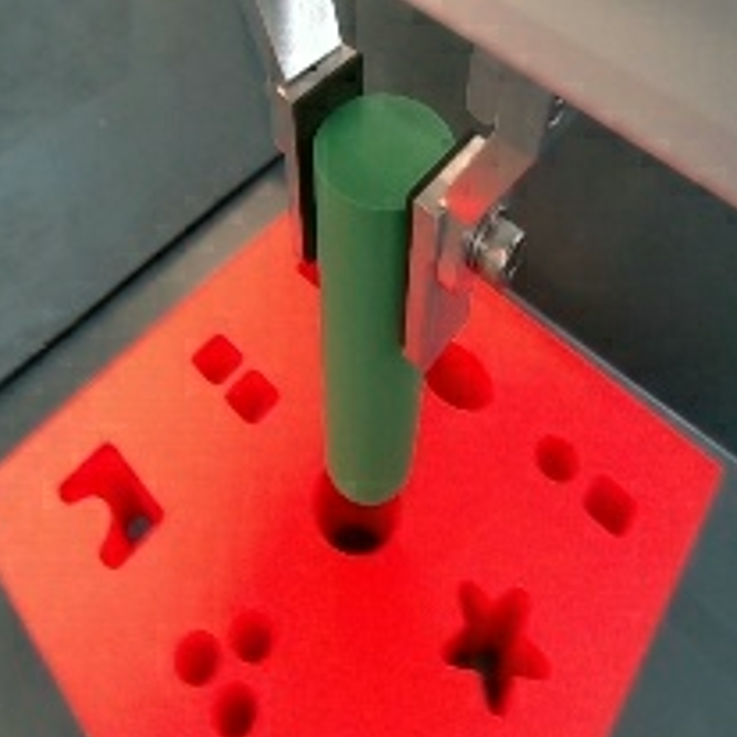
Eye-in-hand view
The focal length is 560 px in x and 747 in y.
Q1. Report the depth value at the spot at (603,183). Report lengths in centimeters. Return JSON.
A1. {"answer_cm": 30.3}

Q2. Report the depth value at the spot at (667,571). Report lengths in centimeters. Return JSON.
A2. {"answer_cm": 21.7}

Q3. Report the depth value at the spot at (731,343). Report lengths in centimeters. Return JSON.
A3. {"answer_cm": 28.9}

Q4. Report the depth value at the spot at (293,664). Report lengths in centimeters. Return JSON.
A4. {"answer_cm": 19.3}

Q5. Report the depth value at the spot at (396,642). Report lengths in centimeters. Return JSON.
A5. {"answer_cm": 19.8}

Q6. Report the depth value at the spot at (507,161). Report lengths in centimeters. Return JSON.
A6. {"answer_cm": 11.1}

